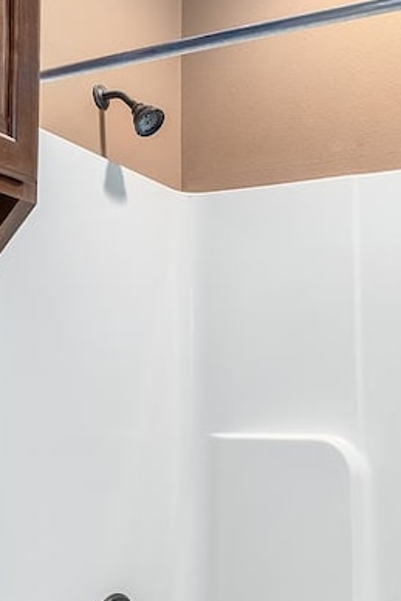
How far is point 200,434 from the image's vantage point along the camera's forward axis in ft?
7.69

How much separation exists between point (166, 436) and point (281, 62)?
1086 mm

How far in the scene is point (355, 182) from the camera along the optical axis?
2231 mm

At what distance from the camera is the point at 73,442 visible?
6.26 ft

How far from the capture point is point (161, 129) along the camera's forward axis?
2557 mm

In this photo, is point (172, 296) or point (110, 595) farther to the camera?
point (172, 296)

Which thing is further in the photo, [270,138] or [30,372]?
[270,138]

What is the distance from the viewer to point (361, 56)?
7.79ft

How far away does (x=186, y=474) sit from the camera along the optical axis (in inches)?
91.8

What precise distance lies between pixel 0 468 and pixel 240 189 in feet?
3.58

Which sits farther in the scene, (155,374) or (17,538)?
(155,374)

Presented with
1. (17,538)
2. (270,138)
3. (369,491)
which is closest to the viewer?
(17,538)

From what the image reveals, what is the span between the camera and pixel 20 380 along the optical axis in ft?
5.82

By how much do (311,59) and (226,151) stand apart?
34cm

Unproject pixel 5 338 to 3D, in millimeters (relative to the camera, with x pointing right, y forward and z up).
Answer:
(-378, 1747, -82)

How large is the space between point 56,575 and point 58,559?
33mm

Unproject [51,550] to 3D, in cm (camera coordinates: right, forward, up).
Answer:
(-31, 180, -53)

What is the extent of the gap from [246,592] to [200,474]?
34 centimetres

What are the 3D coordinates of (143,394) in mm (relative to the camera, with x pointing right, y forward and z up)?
(-144, 2191, -241)

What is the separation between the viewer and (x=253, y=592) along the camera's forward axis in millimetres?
2186

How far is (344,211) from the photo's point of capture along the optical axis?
2.23 metres

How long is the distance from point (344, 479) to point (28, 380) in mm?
823

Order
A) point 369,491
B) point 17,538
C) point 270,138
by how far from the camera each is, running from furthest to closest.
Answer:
1. point 270,138
2. point 369,491
3. point 17,538
